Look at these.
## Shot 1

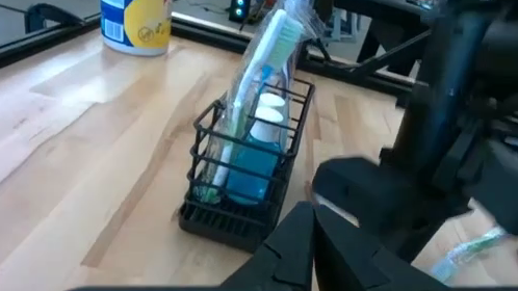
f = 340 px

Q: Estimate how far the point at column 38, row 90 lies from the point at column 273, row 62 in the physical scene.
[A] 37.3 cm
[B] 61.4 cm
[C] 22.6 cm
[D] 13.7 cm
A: [A] 37.3 cm
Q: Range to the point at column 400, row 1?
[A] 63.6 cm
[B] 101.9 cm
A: [B] 101.9 cm
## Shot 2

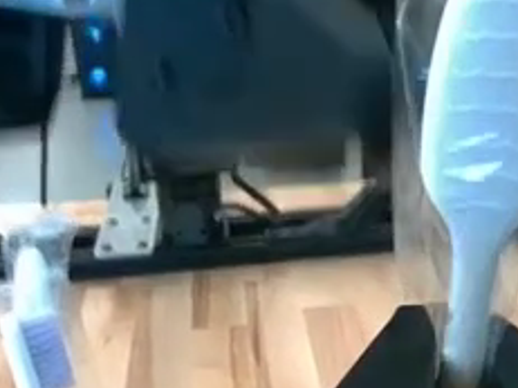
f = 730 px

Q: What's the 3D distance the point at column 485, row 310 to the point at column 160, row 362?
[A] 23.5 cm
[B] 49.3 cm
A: [B] 49.3 cm
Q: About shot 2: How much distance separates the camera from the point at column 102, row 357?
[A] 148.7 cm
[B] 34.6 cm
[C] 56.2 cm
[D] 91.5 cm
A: [C] 56.2 cm
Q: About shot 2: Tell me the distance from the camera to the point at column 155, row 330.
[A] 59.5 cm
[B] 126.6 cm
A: [A] 59.5 cm
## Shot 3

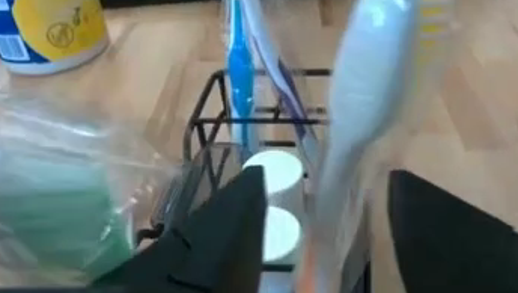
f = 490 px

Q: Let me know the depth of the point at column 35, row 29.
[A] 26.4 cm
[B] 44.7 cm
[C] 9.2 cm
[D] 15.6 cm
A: [B] 44.7 cm
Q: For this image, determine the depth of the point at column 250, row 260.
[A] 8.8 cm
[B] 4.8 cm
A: [A] 8.8 cm
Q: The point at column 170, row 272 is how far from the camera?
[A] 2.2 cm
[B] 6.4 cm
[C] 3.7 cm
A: [B] 6.4 cm
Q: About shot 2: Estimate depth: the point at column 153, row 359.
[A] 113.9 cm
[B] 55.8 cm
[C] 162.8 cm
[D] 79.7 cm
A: [B] 55.8 cm
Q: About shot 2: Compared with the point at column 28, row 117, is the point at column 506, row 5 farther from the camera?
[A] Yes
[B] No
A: [B] No
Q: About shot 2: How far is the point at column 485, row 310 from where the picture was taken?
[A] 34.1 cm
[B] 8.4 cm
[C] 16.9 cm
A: [B] 8.4 cm
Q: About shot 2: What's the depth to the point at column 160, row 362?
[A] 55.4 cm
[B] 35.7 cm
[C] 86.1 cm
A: [A] 55.4 cm
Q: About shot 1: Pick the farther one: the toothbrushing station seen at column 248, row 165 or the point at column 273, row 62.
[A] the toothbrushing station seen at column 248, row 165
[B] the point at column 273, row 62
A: [A] the toothbrushing station seen at column 248, row 165
